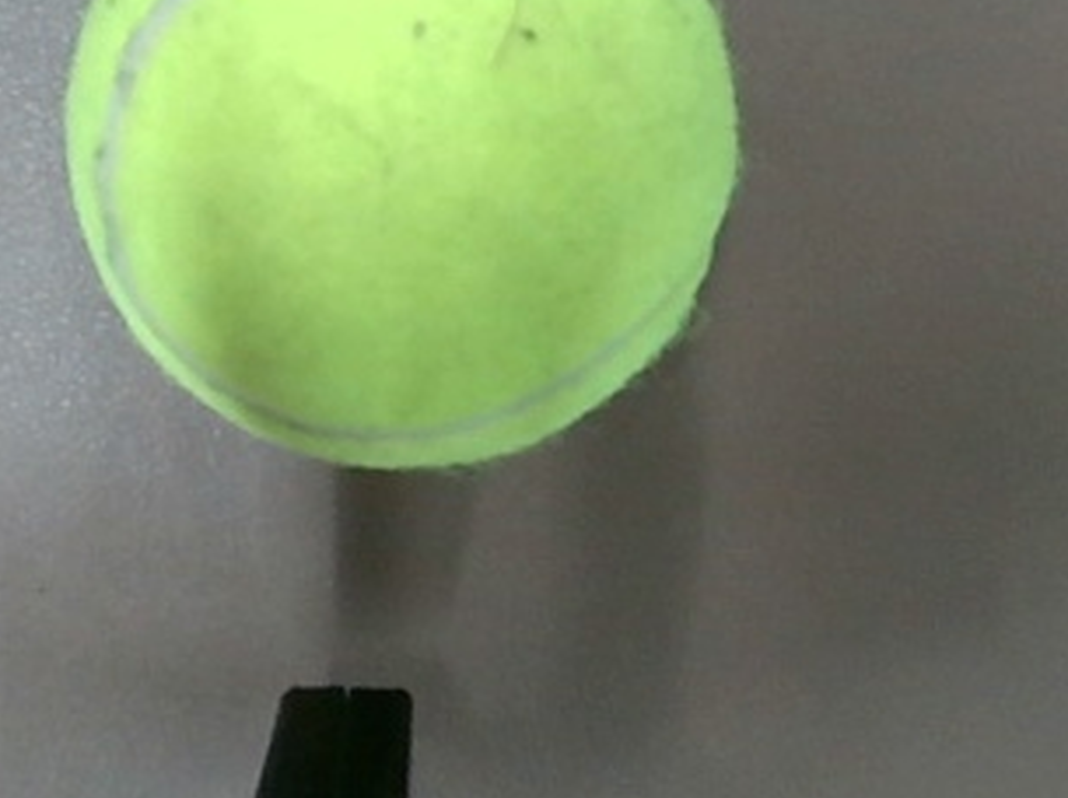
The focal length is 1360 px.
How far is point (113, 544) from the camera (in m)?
0.166
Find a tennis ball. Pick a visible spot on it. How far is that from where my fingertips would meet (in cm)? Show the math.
Where the fingertips would meet: pixel (342, 766), depth ≈ 16.4 cm
Tennis ball: pixel (404, 96), depth ≈ 11.0 cm
Forward = object depth - fingertip depth = 11.0 - 16.4 = -5.4 cm
Right of the fingertips ≈ 0.8 cm
Down from the fingertips ≈ -7.5 cm
Straight-line distance = √(forward² + right² + down²) = √((-5.4)² + 0.8² + (-7.5)²) = 9.3 cm
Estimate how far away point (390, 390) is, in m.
0.120
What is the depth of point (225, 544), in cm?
16.7
